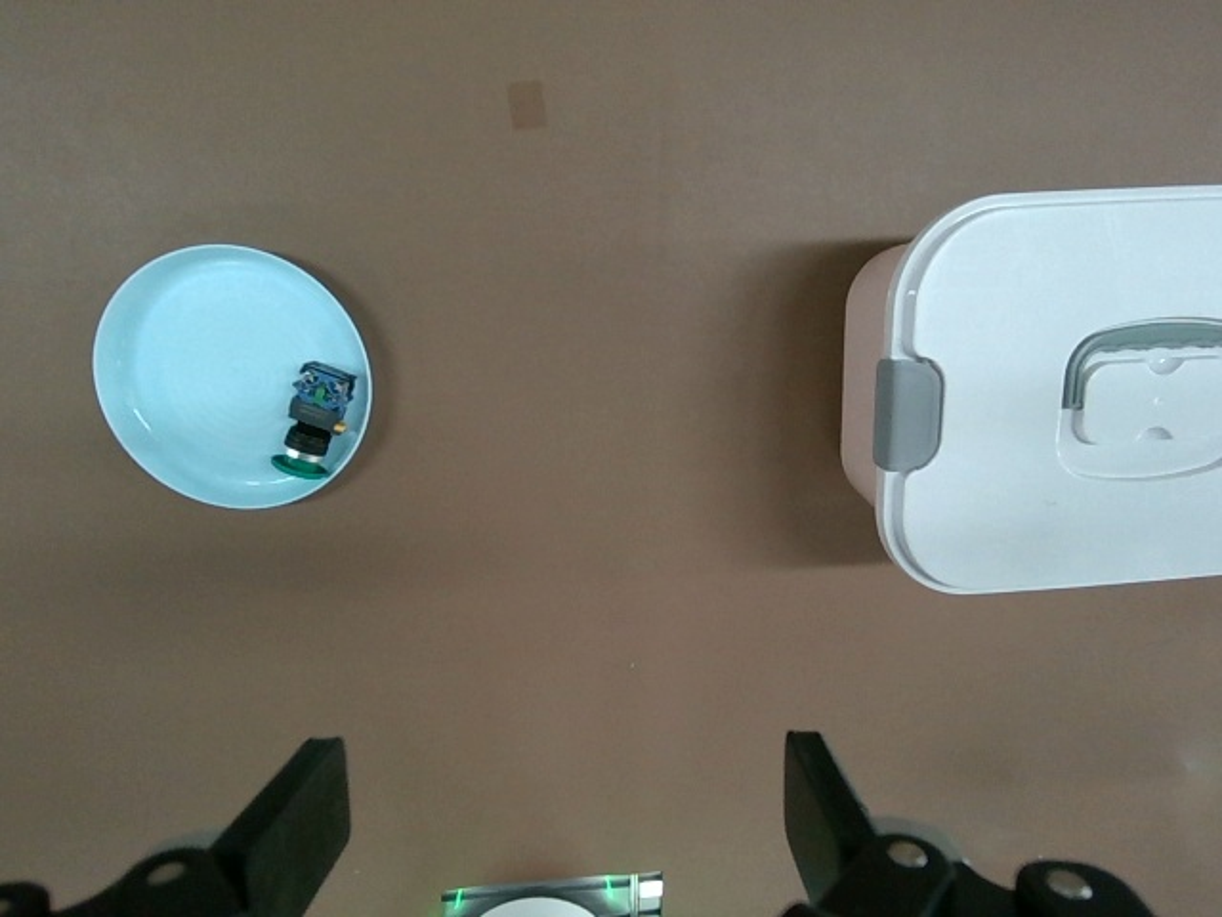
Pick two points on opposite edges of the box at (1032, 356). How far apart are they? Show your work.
Actual span: about 23.4 cm
Edge pixels: (1032, 193), (1032, 589)
Span in the image = 589 - 193 = 396 px
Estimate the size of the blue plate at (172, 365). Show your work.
Actual span: about 18.6 cm
Edge pixels: (175, 491), (290, 262)
Span in the image = sqrt((290 - 175)^2 + (491 - 262)^2) = 256 px
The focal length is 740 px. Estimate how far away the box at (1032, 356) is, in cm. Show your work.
Depth = focal length * actual span / span in the image = 740 * 23.4 / 396 = 43.7 cm
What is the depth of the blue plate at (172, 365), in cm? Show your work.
Depth = focal length * actual span / span in the image = 740 * 18.6 / 256 = 53.8 cm
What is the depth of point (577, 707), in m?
0.623
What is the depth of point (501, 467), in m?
0.563
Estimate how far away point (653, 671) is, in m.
0.621
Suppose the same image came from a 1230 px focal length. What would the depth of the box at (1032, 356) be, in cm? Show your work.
Depth = focal length * actual span / span in the image = 1230 * 23.4 / 396 = 72.7 cm
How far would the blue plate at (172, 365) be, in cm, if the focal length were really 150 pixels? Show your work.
Depth = focal length * actual span / span in the image = 150 * 18.6 / 256 = 10.9 cm
